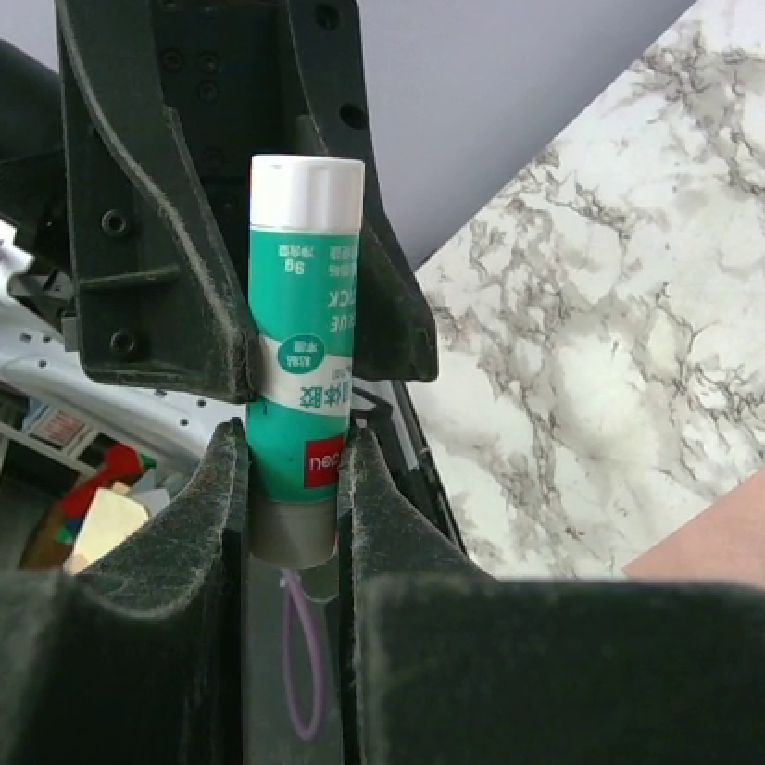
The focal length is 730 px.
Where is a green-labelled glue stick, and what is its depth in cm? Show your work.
Pixel: (306, 199)
Edges: (284, 565), (309, 156)
Size in pixels = √((309 - 284)² + (565 - 156)²) = 410 px
Real size ≈ 7.1 cm
Distance = focal length · real size / size in pixels = 730 · 7.1 / 410 = 12.6 cm
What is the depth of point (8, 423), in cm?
262.1
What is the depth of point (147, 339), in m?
0.169
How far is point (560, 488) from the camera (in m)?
0.483
